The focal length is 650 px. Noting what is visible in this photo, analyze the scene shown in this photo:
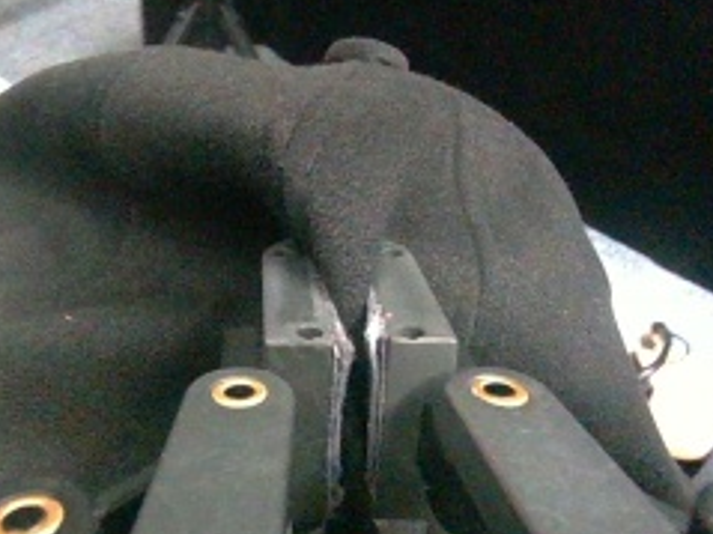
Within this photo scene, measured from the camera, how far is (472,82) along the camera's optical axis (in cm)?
152.9

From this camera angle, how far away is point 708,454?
0.52 m

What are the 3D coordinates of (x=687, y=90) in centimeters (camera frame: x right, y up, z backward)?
(62.0, 33.4, -131.6)

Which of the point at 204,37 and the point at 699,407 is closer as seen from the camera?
the point at 699,407

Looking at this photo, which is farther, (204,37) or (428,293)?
(204,37)

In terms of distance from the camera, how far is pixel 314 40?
168.8cm

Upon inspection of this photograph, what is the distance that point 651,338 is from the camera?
0.54 metres

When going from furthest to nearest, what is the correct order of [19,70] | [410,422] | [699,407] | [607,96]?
[19,70]
[607,96]
[699,407]
[410,422]

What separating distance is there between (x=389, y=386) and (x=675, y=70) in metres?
1.41

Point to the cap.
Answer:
[237,255]

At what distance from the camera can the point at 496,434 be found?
7.0 cm

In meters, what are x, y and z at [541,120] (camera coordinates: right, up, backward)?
(0.400, 0.323, -1.495)

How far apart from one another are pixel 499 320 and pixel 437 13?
1473mm

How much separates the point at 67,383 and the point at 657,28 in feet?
4.56

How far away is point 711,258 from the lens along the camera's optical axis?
1.48 metres

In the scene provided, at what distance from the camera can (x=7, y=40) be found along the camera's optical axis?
1793mm

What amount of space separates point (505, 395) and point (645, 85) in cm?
142.8

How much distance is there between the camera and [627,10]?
4.218 feet
